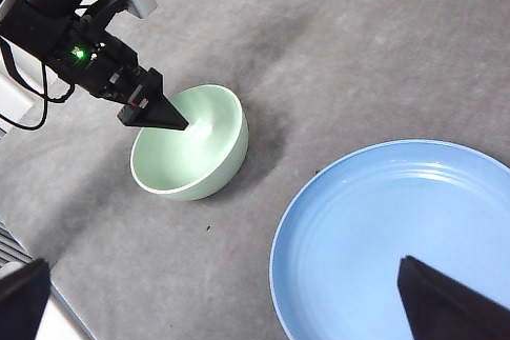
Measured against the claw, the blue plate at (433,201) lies right.
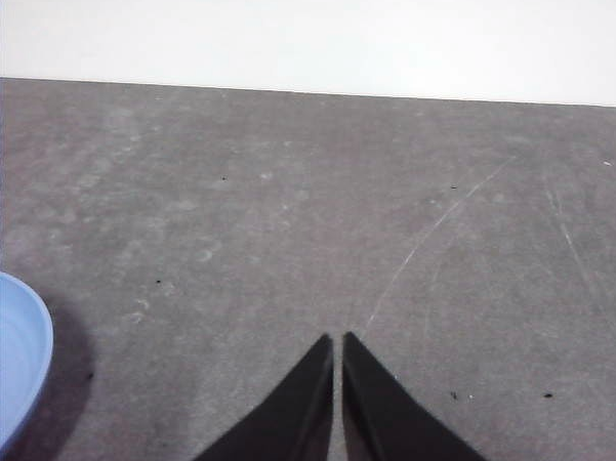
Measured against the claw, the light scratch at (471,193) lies right.
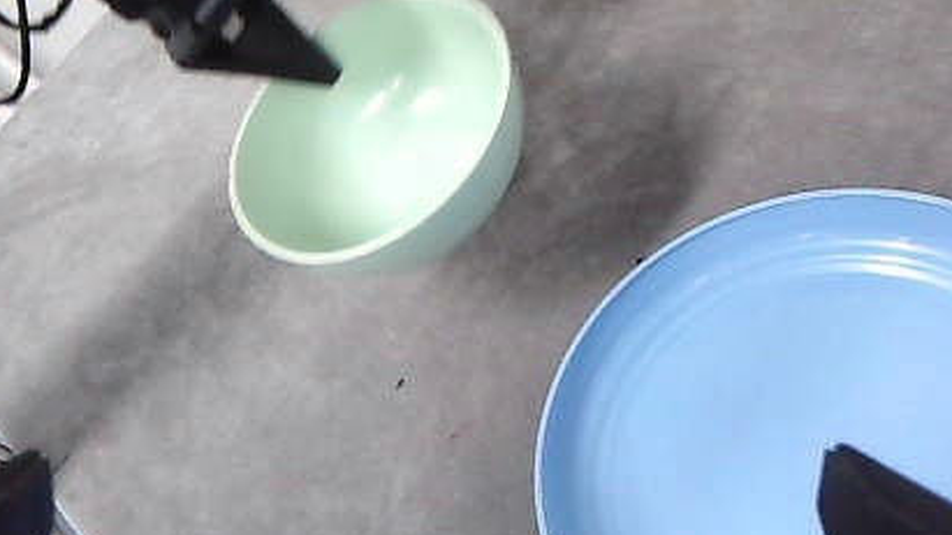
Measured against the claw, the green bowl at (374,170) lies left.
